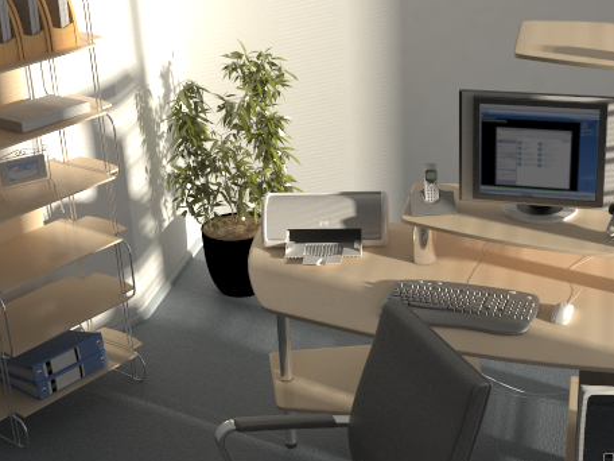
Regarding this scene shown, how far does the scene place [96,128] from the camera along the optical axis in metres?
4.90

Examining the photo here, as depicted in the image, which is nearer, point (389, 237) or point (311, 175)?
point (389, 237)

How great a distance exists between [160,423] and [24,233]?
0.89 meters

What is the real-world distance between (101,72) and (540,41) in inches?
76.8

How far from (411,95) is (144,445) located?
2.08m

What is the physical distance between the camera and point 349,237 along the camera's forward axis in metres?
4.14

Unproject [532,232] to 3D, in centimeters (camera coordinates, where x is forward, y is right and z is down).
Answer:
(377, 72, 1)

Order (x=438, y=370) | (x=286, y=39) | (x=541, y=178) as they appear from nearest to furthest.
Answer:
(x=438, y=370), (x=541, y=178), (x=286, y=39)

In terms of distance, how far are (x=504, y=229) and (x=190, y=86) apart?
1754 millimetres

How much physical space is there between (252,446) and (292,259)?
76cm

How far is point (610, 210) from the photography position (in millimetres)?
3672

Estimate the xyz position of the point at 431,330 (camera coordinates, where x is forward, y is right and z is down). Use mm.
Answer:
(2888, 304, 244)

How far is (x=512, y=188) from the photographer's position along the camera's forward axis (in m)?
3.85

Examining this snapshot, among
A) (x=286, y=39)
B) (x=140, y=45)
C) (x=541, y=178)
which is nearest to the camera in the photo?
(x=541, y=178)

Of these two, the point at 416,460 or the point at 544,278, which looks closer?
the point at 416,460

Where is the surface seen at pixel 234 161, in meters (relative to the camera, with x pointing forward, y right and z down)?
(5.21, -0.31, -0.30)

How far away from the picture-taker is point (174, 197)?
224 inches

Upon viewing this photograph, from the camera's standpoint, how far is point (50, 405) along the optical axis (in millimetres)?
4693

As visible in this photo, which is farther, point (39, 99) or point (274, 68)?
point (274, 68)

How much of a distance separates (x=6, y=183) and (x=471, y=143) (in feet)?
5.45

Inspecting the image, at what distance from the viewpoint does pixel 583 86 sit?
17.4ft

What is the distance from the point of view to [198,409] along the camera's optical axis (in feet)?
15.1

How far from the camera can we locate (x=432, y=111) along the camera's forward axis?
5.50m
